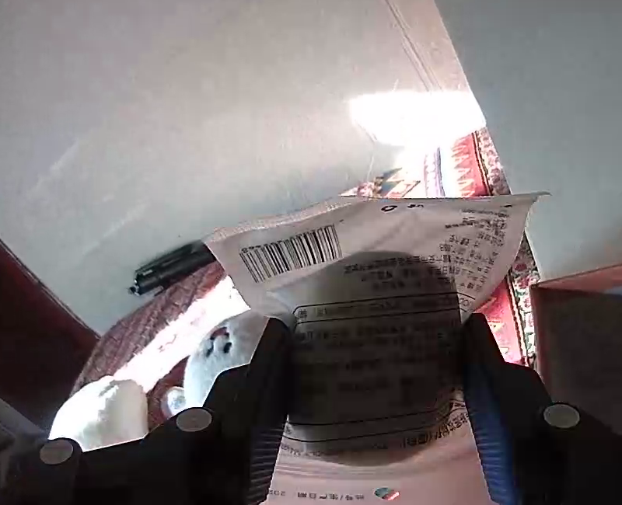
Which one is closer to the lens, the white printed packet seen at (381,302) or point (134,91), in this image?
The white printed packet seen at (381,302).
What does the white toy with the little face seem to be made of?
Soft plush fabric
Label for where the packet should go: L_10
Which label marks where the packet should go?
L_10
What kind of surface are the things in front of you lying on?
They are on a reddish patterned fabric covering.
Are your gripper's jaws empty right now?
No, there is something held between my jaws.
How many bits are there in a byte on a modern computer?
Eight bits
